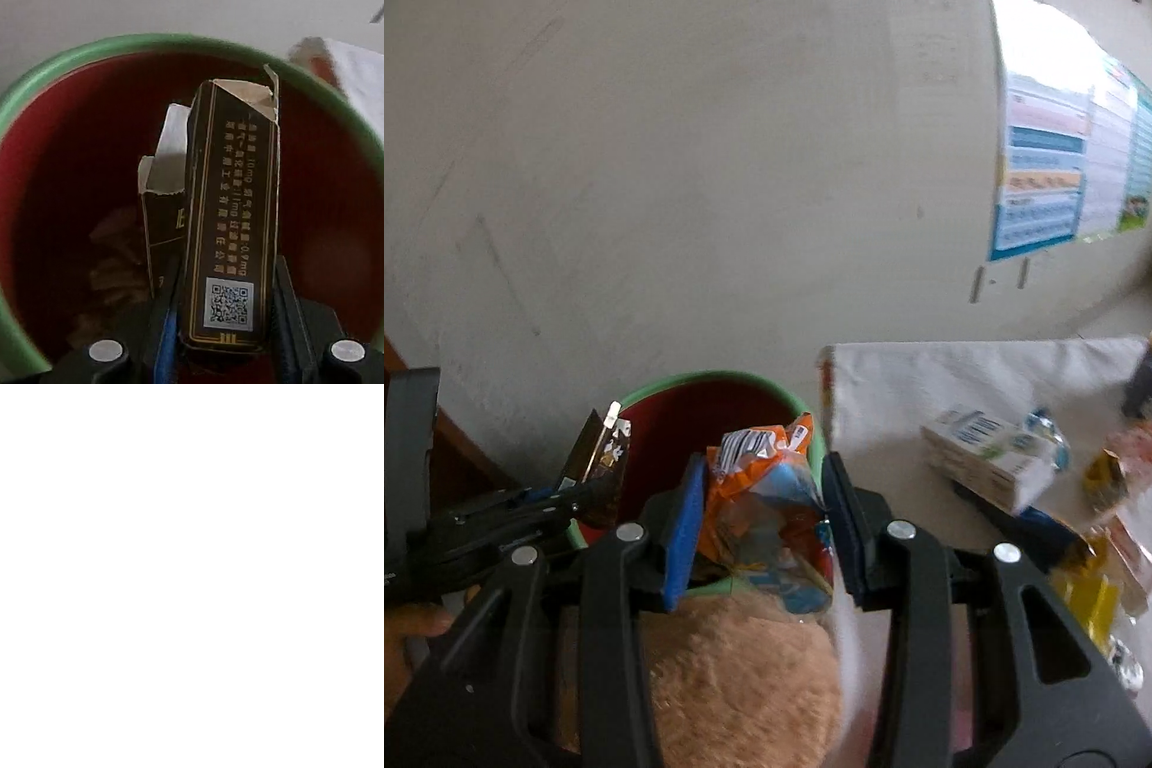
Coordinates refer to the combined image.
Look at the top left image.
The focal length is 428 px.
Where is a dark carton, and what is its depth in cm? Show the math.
Position in the image: (230, 217)
Edges: (187, 214), (276, 218)
Span in pixels = sqrt((276 - 187)^2 + (218 - 214)^2) = 89 px
Real span ≈ 2.2 cm
Depth = focal length * real span / span in pixels = 428 * 2.2 / 89 = 10.6 cm
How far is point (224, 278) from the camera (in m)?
0.096
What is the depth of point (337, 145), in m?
0.273
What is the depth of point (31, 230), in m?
0.265
